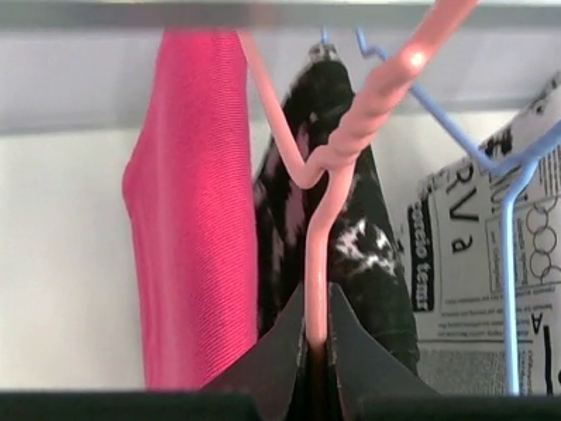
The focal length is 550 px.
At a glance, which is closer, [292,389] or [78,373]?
[292,389]

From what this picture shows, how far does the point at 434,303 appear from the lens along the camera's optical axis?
46.8 cm

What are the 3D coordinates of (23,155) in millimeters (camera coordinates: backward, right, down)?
(-605, -271, -58)

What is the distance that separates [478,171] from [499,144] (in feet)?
0.110

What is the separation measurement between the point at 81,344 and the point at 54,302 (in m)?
0.050

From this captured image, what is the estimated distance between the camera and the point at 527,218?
0.365 metres

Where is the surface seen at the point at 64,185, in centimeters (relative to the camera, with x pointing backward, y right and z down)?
(-59.8, -22.6, -2.6)

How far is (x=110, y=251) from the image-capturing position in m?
0.575

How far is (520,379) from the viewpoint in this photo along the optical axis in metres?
0.358

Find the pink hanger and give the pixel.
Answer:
[365,118]

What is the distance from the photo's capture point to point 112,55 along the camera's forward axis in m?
0.545

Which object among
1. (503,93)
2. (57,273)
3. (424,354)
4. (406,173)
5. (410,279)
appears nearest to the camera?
(424,354)

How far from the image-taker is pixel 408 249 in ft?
1.702

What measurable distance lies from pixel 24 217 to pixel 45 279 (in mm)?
71

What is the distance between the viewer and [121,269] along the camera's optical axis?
22.41 inches

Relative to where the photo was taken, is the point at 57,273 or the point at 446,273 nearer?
the point at 446,273

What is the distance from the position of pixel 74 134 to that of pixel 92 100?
2.01 inches

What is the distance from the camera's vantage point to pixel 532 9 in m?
0.112
